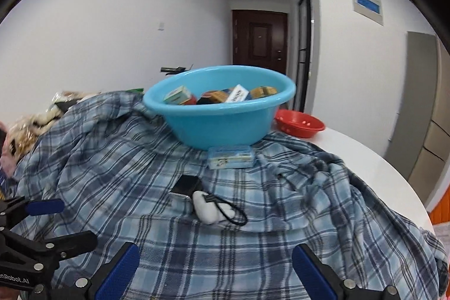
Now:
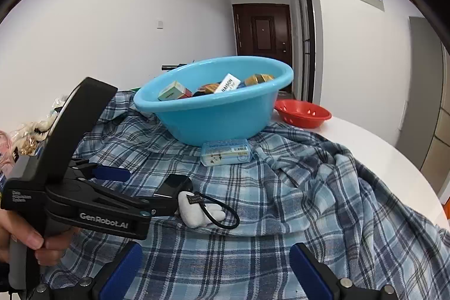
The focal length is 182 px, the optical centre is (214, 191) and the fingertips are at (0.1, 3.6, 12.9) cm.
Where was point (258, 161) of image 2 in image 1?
[261, 167]
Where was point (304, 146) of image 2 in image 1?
[302, 154]
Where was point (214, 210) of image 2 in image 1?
[226, 208]
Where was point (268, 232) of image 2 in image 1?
[274, 229]
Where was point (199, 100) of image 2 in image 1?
[209, 108]
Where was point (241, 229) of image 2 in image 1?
[250, 226]
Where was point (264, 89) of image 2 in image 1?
[270, 102]
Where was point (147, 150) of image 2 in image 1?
[152, 151]
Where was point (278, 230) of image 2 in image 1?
[282, 227]
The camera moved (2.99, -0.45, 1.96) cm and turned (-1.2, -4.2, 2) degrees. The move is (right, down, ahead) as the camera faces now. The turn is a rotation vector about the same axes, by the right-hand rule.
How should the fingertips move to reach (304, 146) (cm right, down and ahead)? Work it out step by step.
Same point in image 1: (302, 154)
Lens distortion: large, but it has little effect on this depth
With the camera's turn undone = (302, 154) rotated by (1.2, 4.2, -2) degrees = (318, 145)
Disparity in x = 318 - 304 = 14 px
Pixels from centre = 318 - 214 = 104 px
Depth = (focal length * move right - pixels from centre * move ahead) / disparity = (182 * 2.99 - 104 * 1.96) / 14 = (544.18 - 203.84) / 14 = 340.34 / 14 = 24.3 cm
Right of the camera: about 13.7 cm
Down from the camera: about -6.9 cm
Offset = (right, down, depth) - fingertips = (13.7, -6.9, 24.3) - (0.1, 3.6, 12.9) = (13.6, -10.5, 11.4) cm
Between the fingers? no
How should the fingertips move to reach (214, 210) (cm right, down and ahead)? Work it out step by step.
Same point in image 1: (226, 208)
Lens distortion: small
With the camera's turn undone = (226, 208) rotated by (1.2, 4.2, -2) degrees = (240, 204)
Disparity in x = 240 - 214 = 26 px
Pixels from centre = 240 - 214 = 26 px
Depth = (focal length * move right - pixels from centre * move ahead) / disparity = (182 * 2.99 - 26 * 1.96) / 26 = (544.18 - 50.96) / 26 = 493.22 / 26 = 19.0 cm
Right of the camera = (x - centre x) * depth / focal length = (214 - 214) * 19.0 / 182 = 0.0 cm
Down from the camera = (y - centre y) * depth / focal length = (210 - 191) * 19.0 / 182 = 2.0 cm
Offset = (right, down, depth) - fingertips = (0.0, 2.0, 19.0) - (0.1, 3.6, 12.9) = (-0.1, -1.6, 6.1) cm
Between the fingers? no
